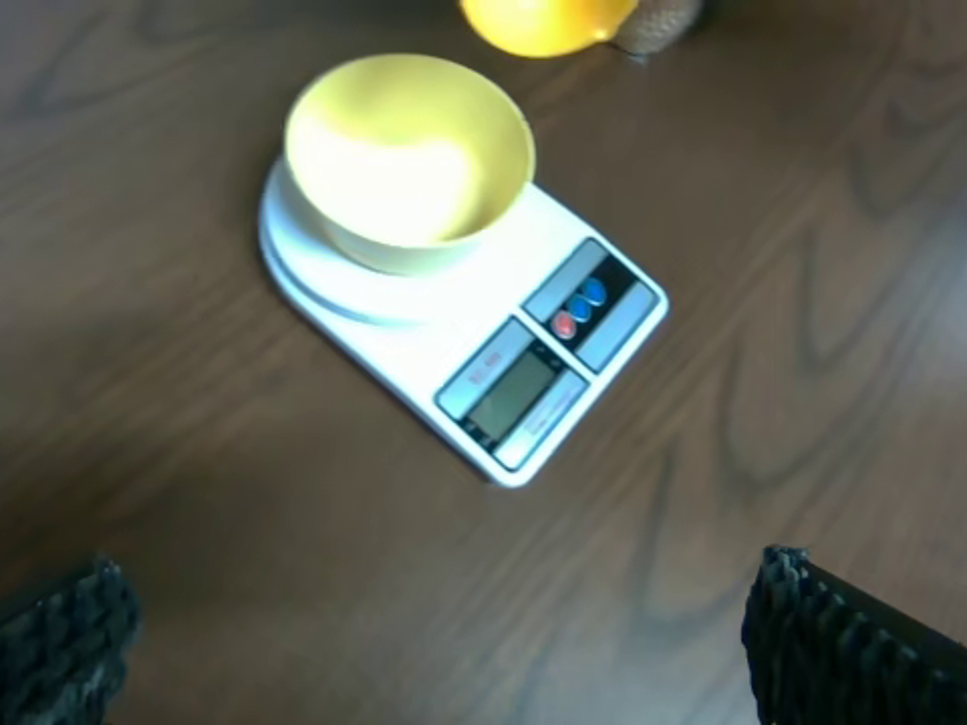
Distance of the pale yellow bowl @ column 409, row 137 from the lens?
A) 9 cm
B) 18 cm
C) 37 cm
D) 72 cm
C
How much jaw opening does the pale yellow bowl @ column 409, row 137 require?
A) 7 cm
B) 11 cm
B
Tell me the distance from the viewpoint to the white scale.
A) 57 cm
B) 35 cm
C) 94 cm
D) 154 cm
B
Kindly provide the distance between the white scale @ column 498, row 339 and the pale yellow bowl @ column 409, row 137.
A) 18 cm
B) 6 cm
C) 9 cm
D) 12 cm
D
